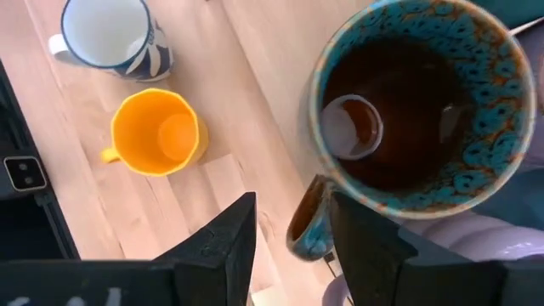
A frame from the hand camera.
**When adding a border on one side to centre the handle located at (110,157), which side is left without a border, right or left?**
Right.

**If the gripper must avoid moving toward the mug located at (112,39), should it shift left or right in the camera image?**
Right.

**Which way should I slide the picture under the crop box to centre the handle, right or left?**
Right.

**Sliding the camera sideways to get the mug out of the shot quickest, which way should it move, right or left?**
Right.

